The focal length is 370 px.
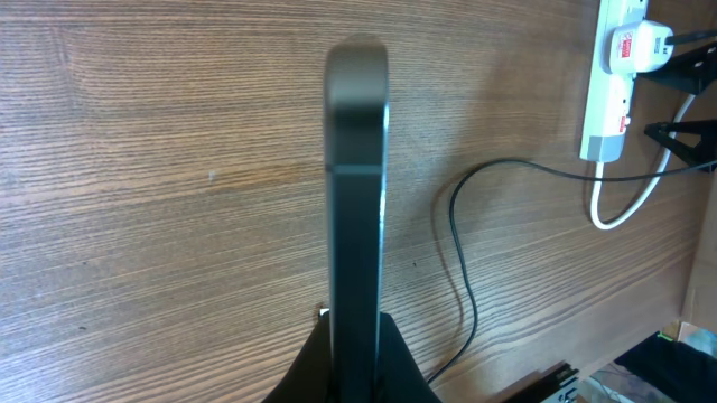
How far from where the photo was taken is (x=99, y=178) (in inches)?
8.62

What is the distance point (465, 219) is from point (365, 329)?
0.326 metres

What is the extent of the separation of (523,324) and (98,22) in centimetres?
51.3

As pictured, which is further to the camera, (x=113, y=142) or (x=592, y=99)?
(x=592, y=99)

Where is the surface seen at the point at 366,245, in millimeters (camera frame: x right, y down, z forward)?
(1, 7, 59)

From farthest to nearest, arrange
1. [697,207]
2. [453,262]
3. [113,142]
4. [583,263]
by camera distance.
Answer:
[697,207] → [583,263] → [453,262] → [113,142]

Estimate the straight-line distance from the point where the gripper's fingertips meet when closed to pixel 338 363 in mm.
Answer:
28

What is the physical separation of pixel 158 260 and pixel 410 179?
0.688 feet

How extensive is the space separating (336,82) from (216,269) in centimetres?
24.5

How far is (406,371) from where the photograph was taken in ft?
0.208

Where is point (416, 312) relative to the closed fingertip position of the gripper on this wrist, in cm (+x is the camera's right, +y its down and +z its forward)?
(5.9, 7.8, 27.4)

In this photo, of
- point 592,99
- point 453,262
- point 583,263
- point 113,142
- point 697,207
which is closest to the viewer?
point 113,142

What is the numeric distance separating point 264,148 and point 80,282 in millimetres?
144

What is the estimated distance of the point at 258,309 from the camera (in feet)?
0.941

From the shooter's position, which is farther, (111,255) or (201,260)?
(201,260)

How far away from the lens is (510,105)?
1.211 ft

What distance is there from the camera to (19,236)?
207 mm

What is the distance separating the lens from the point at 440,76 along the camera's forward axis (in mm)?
321

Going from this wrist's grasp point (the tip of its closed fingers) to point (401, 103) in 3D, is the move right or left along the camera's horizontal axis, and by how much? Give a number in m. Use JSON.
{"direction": "right", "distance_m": 0.037}

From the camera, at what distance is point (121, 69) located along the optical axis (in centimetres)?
21.3

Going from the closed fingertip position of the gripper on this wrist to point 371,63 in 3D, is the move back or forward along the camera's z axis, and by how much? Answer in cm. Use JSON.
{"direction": "back", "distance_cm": 4.5}

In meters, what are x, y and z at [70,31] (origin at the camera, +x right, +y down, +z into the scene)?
(-0.160, -0.095, 0.199)

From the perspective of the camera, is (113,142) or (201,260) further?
(201,260)

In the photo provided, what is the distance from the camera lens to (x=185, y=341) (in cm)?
26.5

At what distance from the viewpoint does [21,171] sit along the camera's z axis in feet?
0.661

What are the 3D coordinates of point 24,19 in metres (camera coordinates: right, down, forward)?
(-0.176, -0.096, 0.190)

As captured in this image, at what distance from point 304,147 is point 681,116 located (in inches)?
23.48
